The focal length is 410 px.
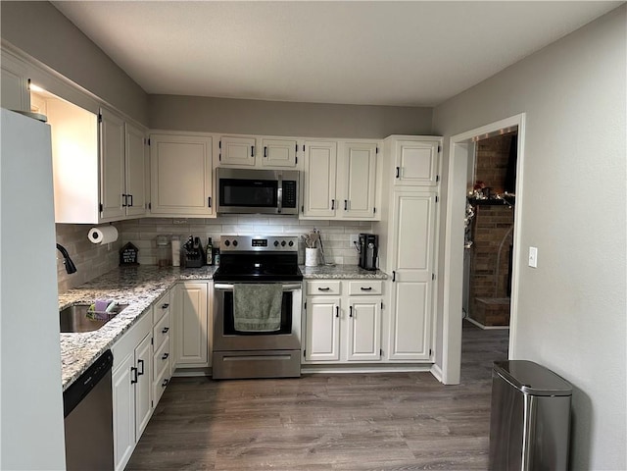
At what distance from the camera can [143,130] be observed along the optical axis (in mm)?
3480

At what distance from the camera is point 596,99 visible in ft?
6.18

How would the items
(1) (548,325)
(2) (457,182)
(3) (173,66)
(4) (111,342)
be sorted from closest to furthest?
1. (4) (111,342)
2. (1) (548,325)
3. (3) (173,66)
4. (2) (457,182)

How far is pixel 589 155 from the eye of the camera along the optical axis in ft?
6.30

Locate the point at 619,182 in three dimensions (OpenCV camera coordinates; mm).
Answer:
(1314, -229, 1746)

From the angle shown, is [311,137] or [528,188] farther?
[311,137]

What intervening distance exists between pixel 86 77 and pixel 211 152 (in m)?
1.43

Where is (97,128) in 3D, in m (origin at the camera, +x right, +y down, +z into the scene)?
(-1.30, -0.64, 2.44)

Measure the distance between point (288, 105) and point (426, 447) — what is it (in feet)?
9.69

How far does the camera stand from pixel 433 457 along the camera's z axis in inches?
97.9

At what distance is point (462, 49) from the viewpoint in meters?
2.37

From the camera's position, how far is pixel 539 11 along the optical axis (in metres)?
1.87

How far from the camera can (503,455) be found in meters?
2.11

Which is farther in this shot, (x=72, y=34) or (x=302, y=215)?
(x=302, y=215)

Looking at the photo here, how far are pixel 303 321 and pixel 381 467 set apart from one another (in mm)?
1417

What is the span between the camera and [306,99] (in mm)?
3643

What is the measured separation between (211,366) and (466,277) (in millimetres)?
3675

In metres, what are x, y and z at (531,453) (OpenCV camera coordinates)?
(1.03, 1.03, 1.93)

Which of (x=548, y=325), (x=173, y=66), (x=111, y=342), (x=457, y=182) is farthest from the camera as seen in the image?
(x=457, y=182)

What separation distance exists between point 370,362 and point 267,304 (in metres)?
1.12

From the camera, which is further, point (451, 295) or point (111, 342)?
point (451, 295)

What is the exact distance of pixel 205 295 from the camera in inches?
136

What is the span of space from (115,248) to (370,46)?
2.77 metres
